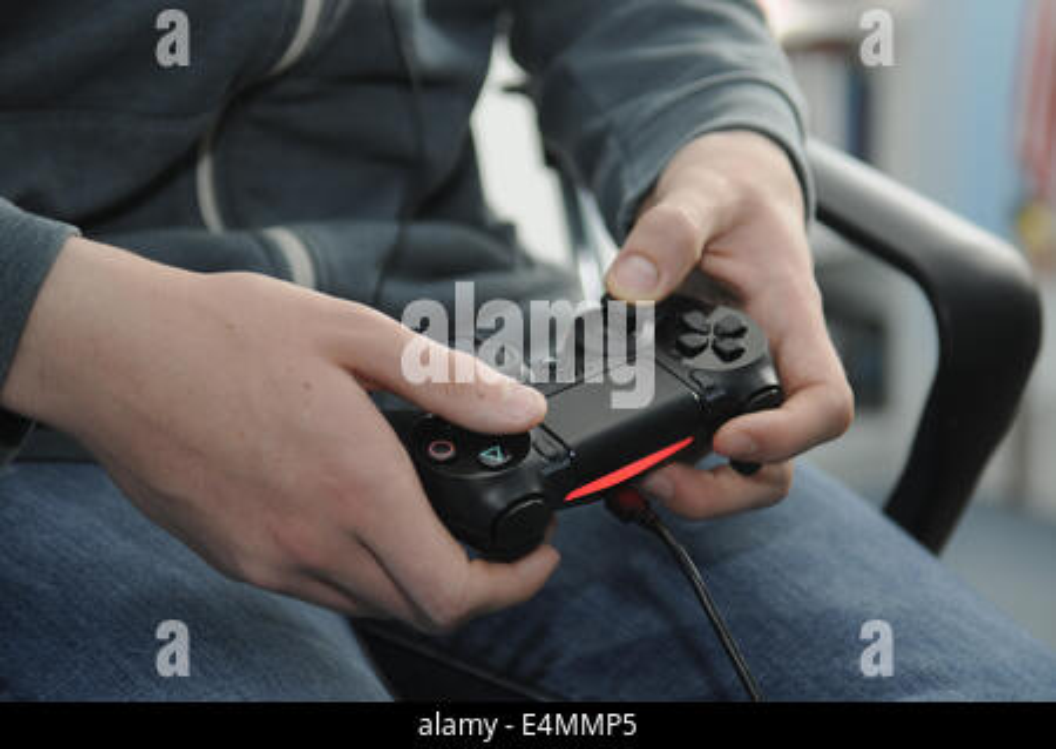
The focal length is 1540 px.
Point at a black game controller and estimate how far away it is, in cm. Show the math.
Location: (594, 428)
Edges: (435, 503), (763, 343)
Apparent span = √((763 - 435)² + (503 - 343)²) = 365 px
True span ≈ 14.5 cm
Depth = focal length · true span / apparent span = 1540 · 14.5 / 365 = 61.2 cm
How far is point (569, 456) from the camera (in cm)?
59.8
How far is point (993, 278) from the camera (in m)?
0.700
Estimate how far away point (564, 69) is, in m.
0.807
